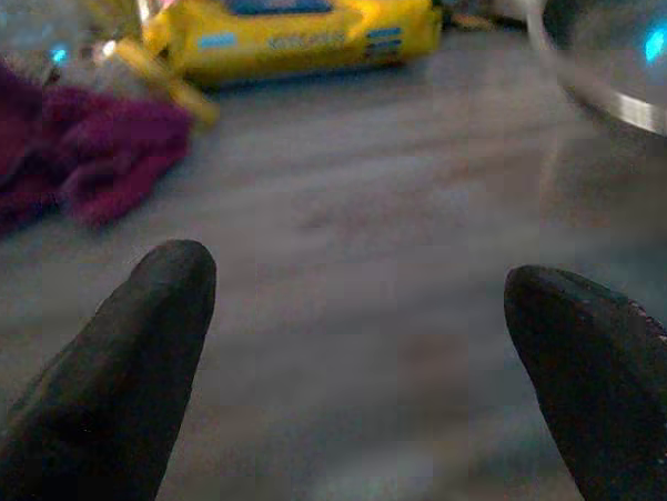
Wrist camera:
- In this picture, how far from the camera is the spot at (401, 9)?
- The camera depth at the spot at (401, 9) is 36.9 centimetres.
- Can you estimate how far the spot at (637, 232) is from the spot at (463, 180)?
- distance from the spot at (463, 180) to the spot at (637, 232) is roughly 7.3 centimetres
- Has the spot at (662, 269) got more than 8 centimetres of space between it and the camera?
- Yes.
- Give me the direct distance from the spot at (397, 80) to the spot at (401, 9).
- The 3D distance between the spot at (397, 80) and the spot at (401, 9) comes to 6.9 centimetres.
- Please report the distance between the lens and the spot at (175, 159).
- Looking through the camera, the spot at (175, 159) is about 24.5 centimetres away.
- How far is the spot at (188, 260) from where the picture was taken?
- The distance from the camera to the spot at (188, 260) is 8.6 centimetres.
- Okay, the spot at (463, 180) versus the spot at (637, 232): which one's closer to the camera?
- Of the two, the spot at (463, 180) and the spot at (637, 232), the one nearest the camera is the spot at (637, 232).
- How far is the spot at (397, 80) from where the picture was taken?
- The spot at (397, 80) sits 35.0 centimetres from the camera.
